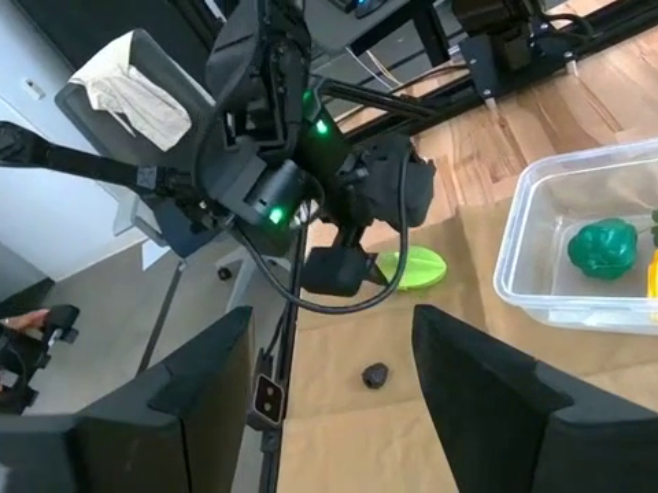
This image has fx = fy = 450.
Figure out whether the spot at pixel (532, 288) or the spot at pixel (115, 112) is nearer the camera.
The spot at pixel (532, 288).
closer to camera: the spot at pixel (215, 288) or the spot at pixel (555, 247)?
The spot at pixel (555, 247).
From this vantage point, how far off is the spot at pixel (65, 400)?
2.41 m.
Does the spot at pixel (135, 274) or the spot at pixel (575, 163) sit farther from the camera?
The spot at pixel (135, 274).
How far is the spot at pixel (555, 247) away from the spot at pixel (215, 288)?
2.08 m.
